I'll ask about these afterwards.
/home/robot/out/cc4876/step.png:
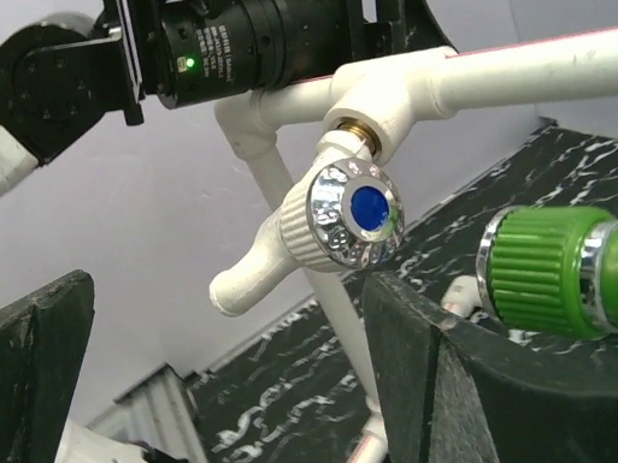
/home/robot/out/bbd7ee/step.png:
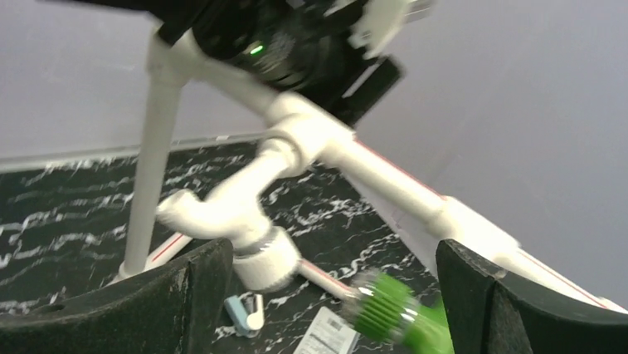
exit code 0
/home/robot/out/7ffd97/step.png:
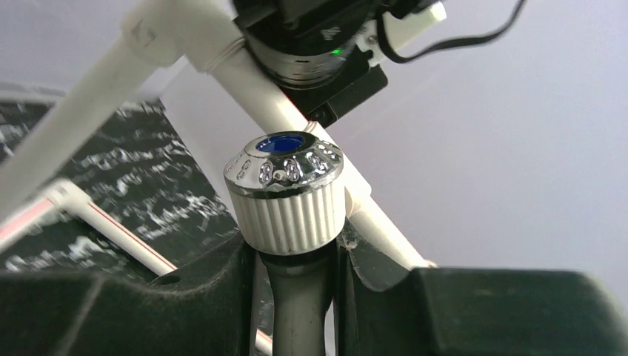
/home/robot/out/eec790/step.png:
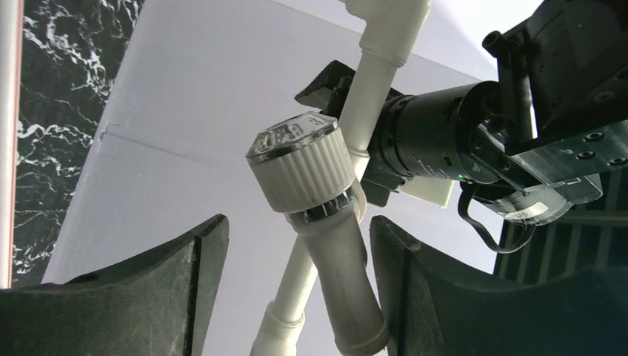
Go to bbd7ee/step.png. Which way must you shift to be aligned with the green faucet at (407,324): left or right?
right

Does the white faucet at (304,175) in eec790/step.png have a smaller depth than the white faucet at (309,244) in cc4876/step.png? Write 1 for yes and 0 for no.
1

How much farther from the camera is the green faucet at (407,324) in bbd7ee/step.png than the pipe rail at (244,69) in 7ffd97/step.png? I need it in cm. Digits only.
3.0

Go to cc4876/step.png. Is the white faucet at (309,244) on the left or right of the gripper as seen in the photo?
right

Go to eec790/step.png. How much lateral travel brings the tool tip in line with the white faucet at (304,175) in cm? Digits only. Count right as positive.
0.4

